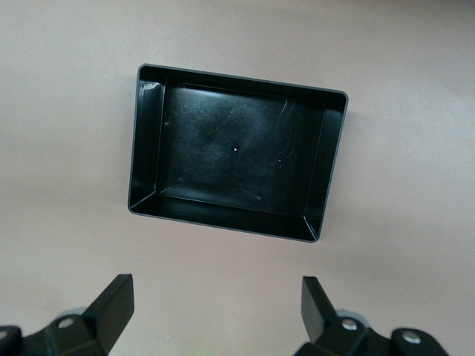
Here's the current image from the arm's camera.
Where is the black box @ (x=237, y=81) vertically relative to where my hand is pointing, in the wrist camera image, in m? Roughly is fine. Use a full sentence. Aligning the fingers with the black box @ (x=237, y=81), as seen in the wrist camera, takes a vertical move of 0.18m up.
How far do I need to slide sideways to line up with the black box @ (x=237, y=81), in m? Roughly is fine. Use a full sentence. The lateral shift required before the jaws line up with the black box @ (x=237, y=81) is 0.01m to the right.
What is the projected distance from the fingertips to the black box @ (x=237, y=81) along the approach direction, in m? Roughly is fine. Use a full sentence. The approach-axis offset between the TCP and the black box @ (x=237, y=81) is 0.32m.
